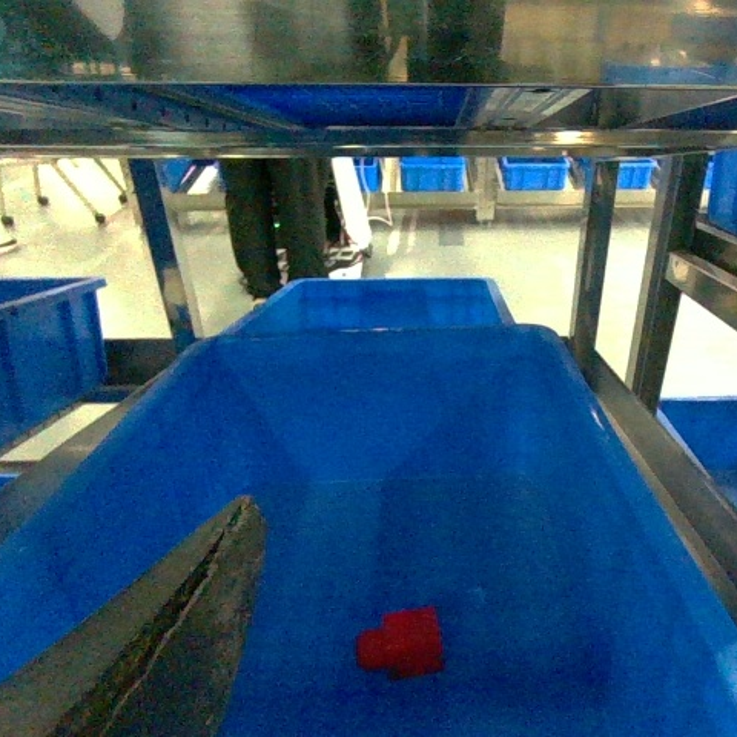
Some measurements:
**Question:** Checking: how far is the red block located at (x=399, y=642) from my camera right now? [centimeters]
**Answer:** 41 centimeters

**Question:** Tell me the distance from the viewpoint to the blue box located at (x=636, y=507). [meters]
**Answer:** 0.32 meters

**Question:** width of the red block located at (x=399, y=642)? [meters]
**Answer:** 0.04 meters

